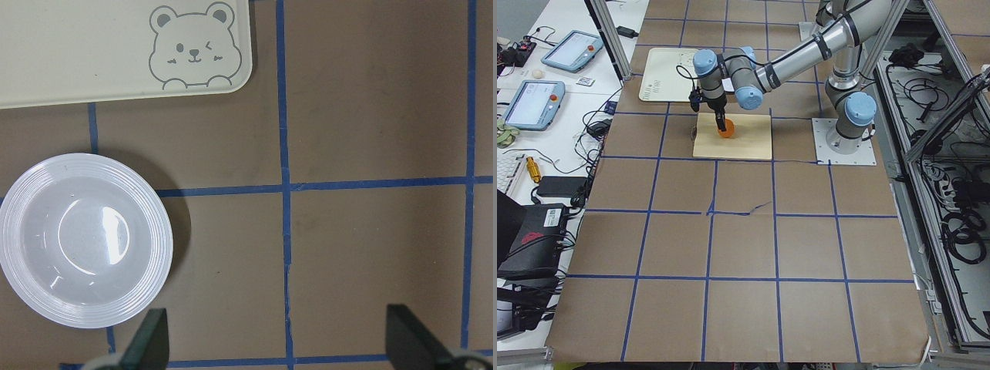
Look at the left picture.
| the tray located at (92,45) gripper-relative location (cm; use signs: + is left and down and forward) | 20.6, -19.8, 30.7 |
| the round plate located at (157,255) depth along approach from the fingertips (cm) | 28.7 |
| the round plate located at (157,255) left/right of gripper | left |
